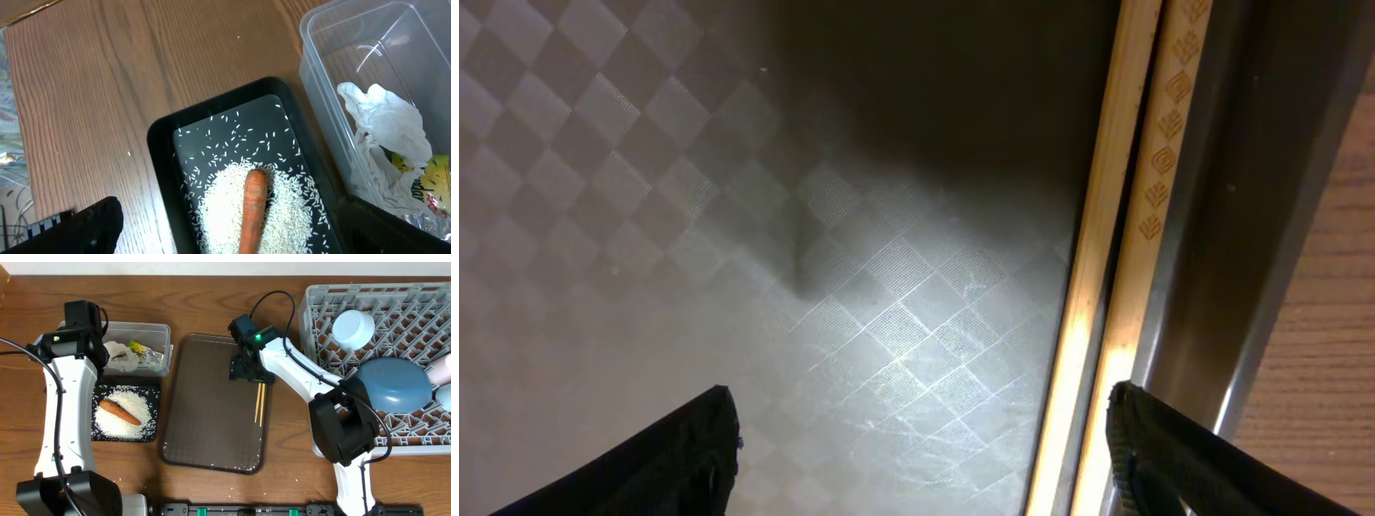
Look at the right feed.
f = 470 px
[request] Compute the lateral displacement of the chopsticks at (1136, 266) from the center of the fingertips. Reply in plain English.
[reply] The lateral move that lines the hand up with the chopsticks at (1136, 266) is 5.1 centimeters right.
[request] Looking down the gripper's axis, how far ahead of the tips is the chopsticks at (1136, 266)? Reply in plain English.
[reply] Ignoring sideways offset, the chopsticks at (1136, 266) is ahead of the fingertips along the gripper's axis by 2.3 centimeters.
